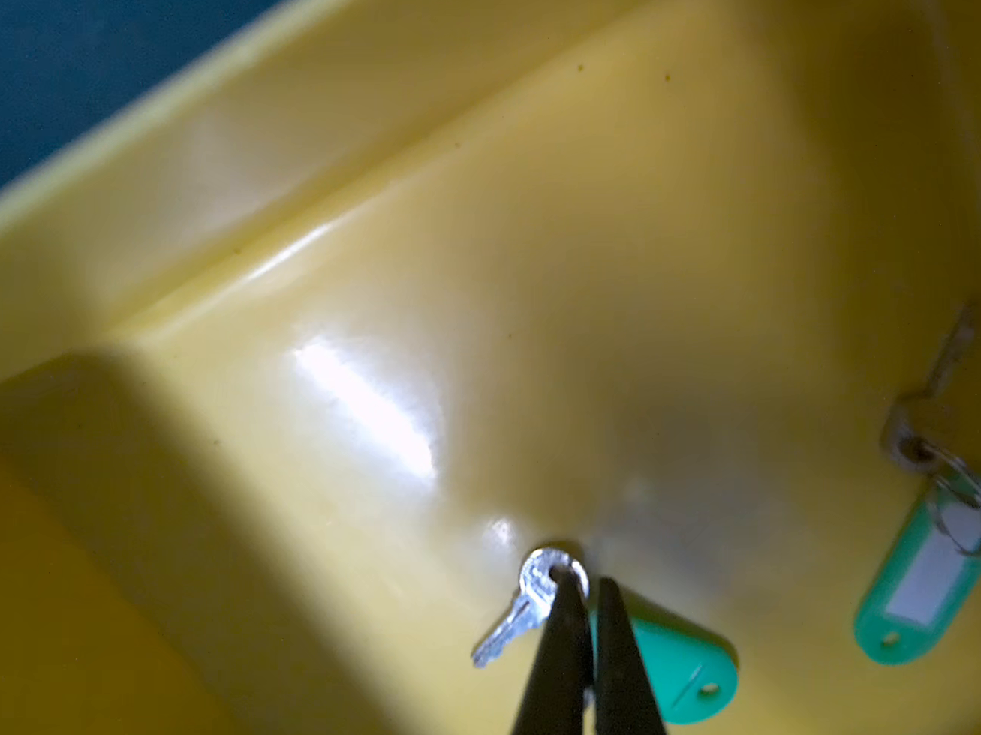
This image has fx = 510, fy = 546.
**Question:** What's the spacing between the jaw tips and the green tag at 678,670? Reply in plain English.
**Answer:** roughly 4.0 cm

